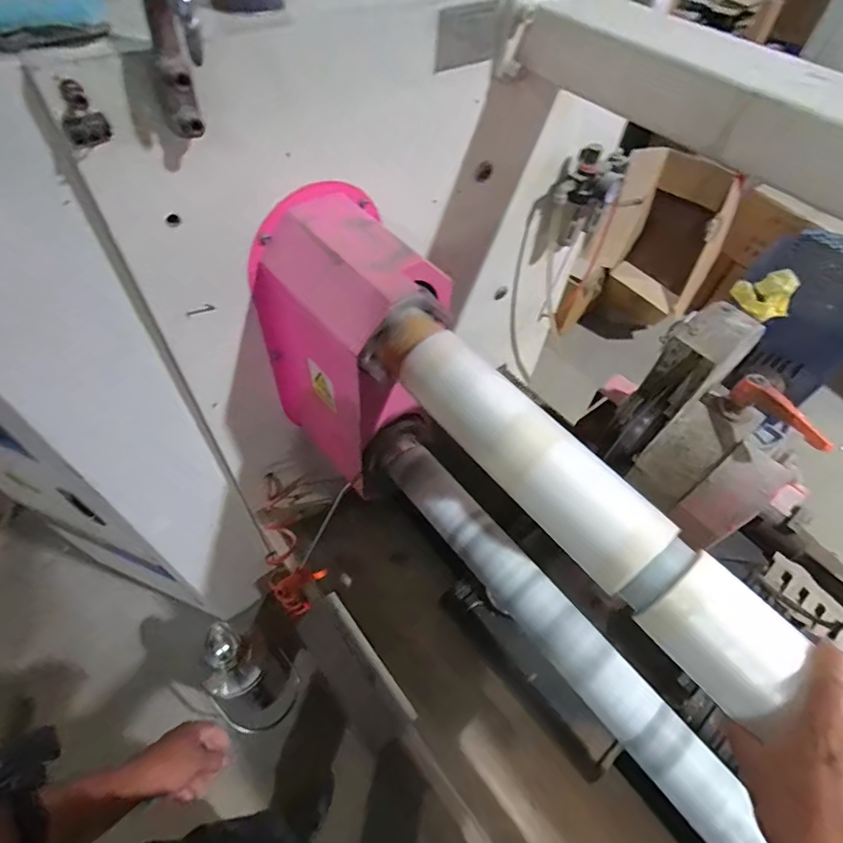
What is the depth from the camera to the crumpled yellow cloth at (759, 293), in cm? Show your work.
Edge pixels: (729, 299), (800, 281)
Real size parallel to the image plane ≈ 7.4 cm
Size in pixels = sqrt((800 - 729)^2 + (299 - 281)^2) = 73 px
Focal length ≈ 480 px
Depth = focal length * real size / size in pixels = 480 * 7.4 / 73 = 48.7 cm
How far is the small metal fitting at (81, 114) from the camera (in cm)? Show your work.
Edge pixels: (60, 79), (100, 144)
Real size parallel to the image plane ≈ 6.6 cm
Size in pixels = sqrt((100 - 60)^2 + (144 - 79)^2) = 76 px
Depth = focal length * real size / size in pixels = 480 * 6.6 / 76 = 41.7 cm
